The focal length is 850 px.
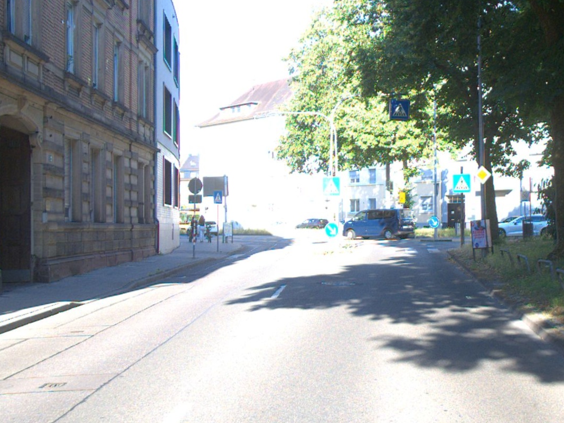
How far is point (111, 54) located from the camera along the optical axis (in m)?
28.1

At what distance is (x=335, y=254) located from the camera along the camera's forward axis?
3290 centimetres

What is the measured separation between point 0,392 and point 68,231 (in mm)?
15397

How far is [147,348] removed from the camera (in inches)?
407

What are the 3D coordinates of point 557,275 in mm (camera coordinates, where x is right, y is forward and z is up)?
(5435, 16417, -1217)

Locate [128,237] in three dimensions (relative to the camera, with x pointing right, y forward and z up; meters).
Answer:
(-5.28, 30.02, -0.86)

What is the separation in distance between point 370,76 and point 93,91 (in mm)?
9870

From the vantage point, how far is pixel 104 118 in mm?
26933

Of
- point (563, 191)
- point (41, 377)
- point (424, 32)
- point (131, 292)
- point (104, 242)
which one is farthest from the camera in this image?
point (104, 242)

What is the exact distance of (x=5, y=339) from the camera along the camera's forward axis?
474 inches

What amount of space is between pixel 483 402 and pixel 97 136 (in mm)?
20977

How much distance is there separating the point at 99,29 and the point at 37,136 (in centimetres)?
712

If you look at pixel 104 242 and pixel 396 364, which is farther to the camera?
pixel 104 242

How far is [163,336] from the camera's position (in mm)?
11344

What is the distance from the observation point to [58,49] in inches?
884

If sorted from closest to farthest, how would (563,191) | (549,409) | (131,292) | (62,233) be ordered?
(549,409)
(131,292)
(563,191)
(62,233)

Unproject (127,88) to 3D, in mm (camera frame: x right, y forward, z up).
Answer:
(-5341, 30302, 4080)

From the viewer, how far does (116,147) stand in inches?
1125

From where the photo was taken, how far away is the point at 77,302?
54.8 feet

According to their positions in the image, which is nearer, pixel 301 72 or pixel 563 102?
pixel 563 102

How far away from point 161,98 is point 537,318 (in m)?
26.9

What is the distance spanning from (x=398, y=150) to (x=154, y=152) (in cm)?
2804

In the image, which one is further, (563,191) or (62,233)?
(62,233)
